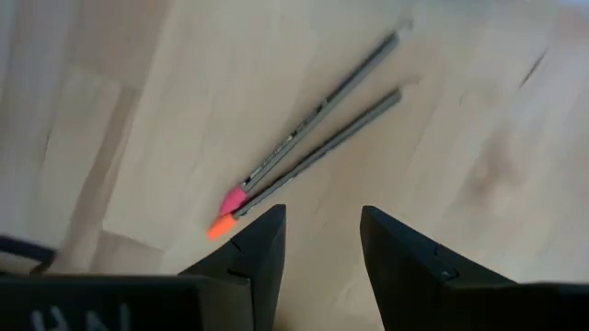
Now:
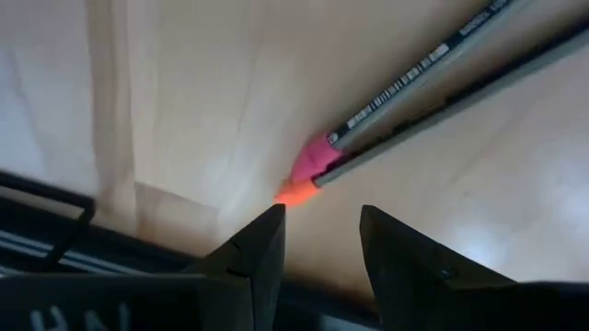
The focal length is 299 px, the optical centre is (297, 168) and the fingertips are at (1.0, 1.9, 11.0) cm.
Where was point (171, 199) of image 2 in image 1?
[129, 244]
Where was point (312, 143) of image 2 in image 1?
[231, 189]
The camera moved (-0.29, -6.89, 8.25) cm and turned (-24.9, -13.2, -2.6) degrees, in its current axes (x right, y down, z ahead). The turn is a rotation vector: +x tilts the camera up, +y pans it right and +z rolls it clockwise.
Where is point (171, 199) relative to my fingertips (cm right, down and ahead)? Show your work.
In image 1: (129, 244)
Lens distortion: small
With the camera's turn undone = (129, 244) rotated by (24.9, 13.2, 2.6) degrees = (212, 105)
Parallax in y = 105 - 199 = -94 px
Pixels from centre = 105 - 168 = -63 px
Depth = (focal length * move down - pixels from centre * move ahead) / parallax = (299 * (-6.89) - (-63) * 8.25) / (-94) = (-2060.11 - (-519.75)) / (-94) = -1540.36 / (-94) = 16.4 cm
Right of the camera = (x - centre x) * depth / focal length = (171 - 297) * 16.4 / 299 = -6.9 cm
Down from the camera = (y - centre y) * depth / focal length = (199 - 168) * 16.4 / 299 = 1.7 cm
Offset = (right, down, depth) - fingertips = (-6.9, 1.7, 16.4) - (1.0, 1.9, 11.0) = (-7.9, -0.2, 5.4) cm
Between the fingers? no
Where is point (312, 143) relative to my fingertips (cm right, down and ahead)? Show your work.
In image 1: (231, 189)
Lens distortion: small
With the camera's turn undone = (231, 189) rotated by (24.9, 13.2, 2.6) degrees = (302, 53)
Parallax in y = 53 - 143 = -90 px
Pixels from centre = 53 - 168 = -115 px
Depth = (focal length * move down - pixels from centre * move ahead) / parallax = (299 * (-6.89) - (-115) * 8.25) / (-90) = (-2060.11 - (-948.75)) / (-90) = -1111.36 / (-90) = 12.3 cm
Right of the camera = (x - centre x) * depth / focal length = (312 - 297) * 12.3 / 299 = 0.6 cm
Down from the camera = (y - centre y) * depth / focal length = (143 - 168) * 12.3 / 299 = -1.0 cm
Offset = (right, down, depth) - fingertips = (0.6, -1.0, 12.3) - (1.0, 1.9, 11.0) = (-0.4, -2.9, 1.3) cm
Between the fingers? no
